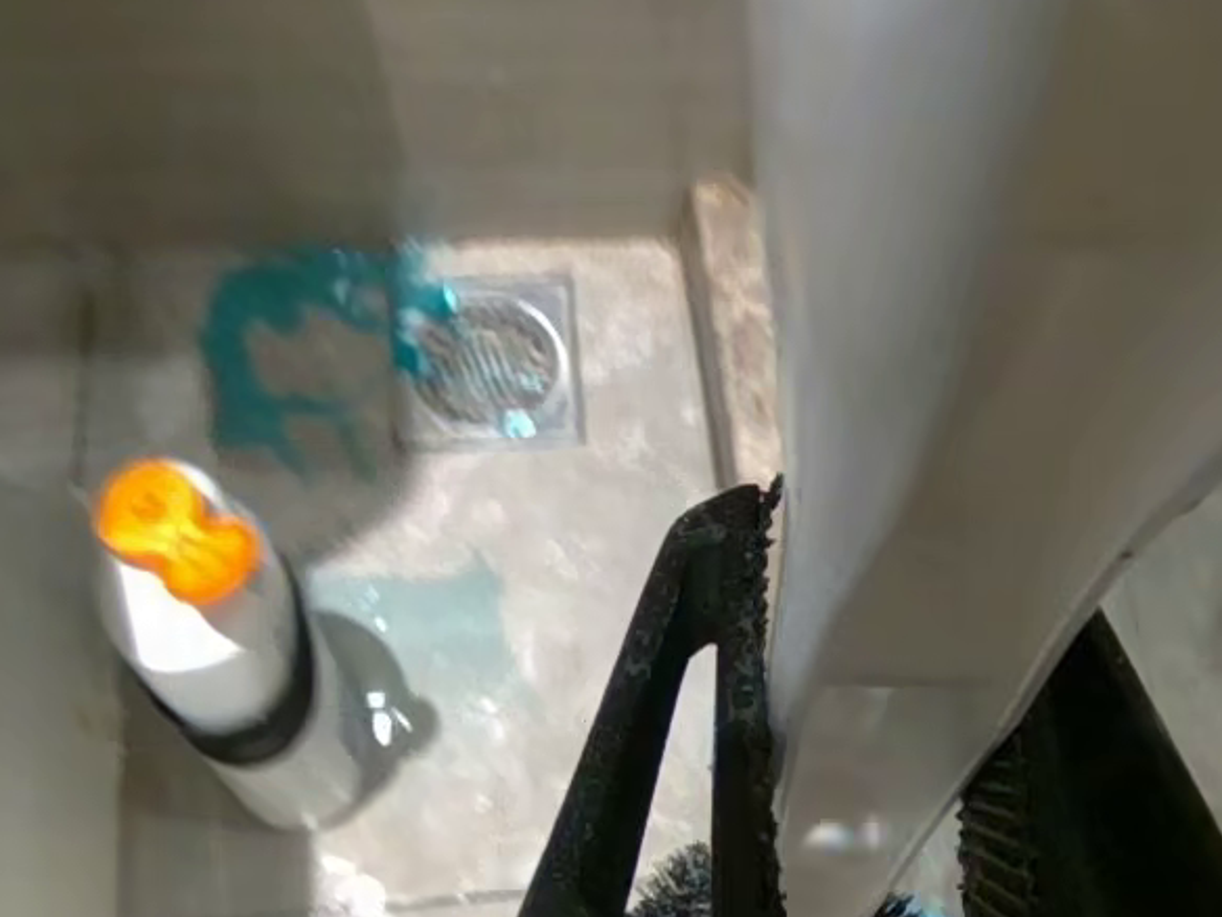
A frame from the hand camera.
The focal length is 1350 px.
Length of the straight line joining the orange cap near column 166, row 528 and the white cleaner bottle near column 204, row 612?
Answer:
About 3.1 centimeters
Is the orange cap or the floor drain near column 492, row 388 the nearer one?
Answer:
The orange cap
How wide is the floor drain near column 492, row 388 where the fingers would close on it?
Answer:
About 8.5 centimeters
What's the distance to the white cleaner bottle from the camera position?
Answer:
About 42.1 centimeters
